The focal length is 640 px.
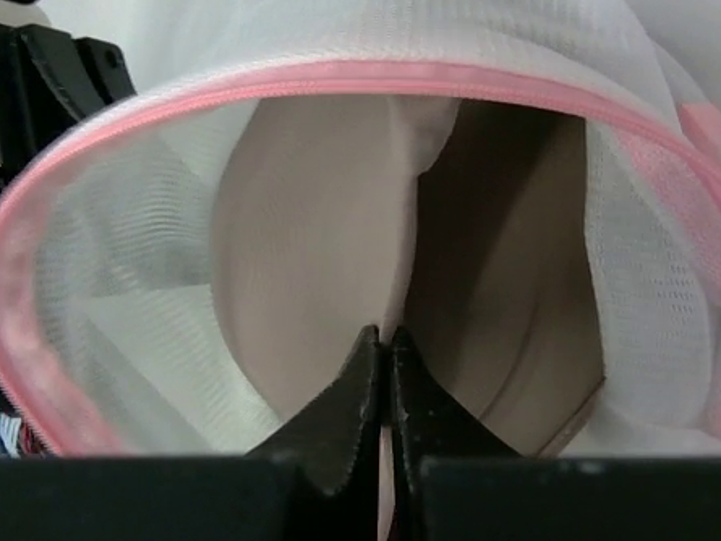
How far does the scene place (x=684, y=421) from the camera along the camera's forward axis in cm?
15.1

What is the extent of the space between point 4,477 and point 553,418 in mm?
151

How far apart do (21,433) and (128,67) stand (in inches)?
11.11

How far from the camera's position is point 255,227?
170 mm

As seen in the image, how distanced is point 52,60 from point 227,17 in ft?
0.43

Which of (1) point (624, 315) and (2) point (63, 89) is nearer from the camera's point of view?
(1) point (624, 315)

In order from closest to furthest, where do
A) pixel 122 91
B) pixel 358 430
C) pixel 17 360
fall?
pixel 358 430 < pixel 17 360 < pixel 122 91

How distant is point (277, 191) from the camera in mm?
164

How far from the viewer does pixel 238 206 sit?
0.17 metres

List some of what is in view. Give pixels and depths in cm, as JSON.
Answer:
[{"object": "bra", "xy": [308, 237], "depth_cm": 16.0}]

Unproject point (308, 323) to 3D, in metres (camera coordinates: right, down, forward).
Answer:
(-0.013, 0.013, 0.163)

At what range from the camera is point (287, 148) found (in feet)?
0.53

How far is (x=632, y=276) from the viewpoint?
0.14 meters

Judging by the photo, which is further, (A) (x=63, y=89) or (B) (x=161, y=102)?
(A) (x=63, y=89)

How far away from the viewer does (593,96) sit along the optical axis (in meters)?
0.10

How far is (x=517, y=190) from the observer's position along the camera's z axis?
0.550 ft

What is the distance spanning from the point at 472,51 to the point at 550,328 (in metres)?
0.09

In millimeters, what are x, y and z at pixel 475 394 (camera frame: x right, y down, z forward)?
(31, 33, 167)
